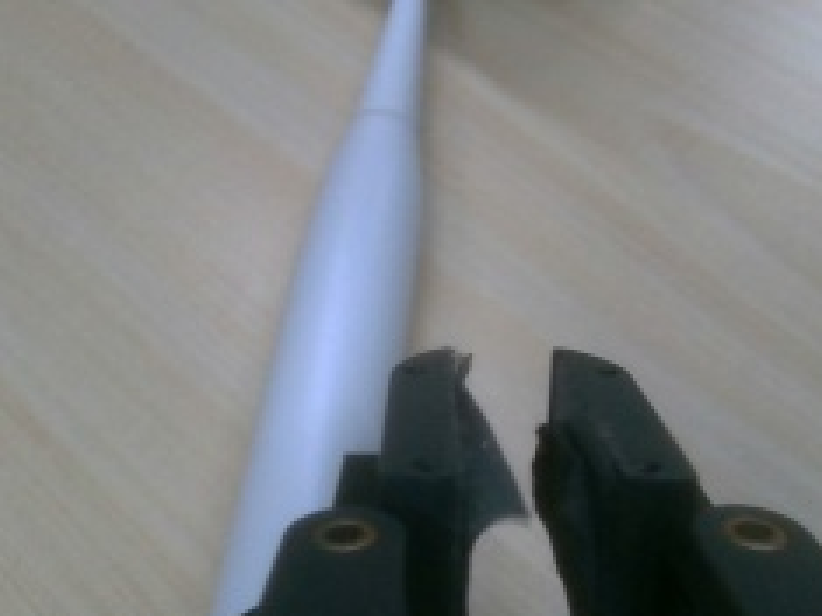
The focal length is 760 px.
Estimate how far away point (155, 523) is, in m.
0.148
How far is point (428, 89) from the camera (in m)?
0.192
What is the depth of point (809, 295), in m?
0.165
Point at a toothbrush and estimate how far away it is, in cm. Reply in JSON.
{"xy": [344, 327], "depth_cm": 14.9}
